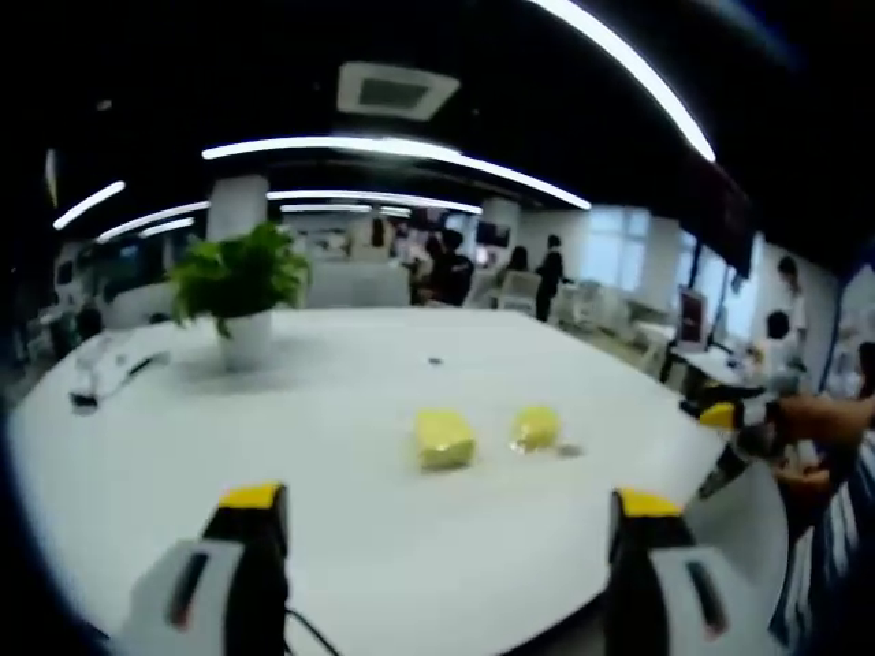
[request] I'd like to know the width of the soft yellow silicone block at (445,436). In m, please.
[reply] 0.073 meters
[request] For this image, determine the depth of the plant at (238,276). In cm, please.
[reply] 42.9 centimeters
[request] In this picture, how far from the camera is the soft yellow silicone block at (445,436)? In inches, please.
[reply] 14.3 inches
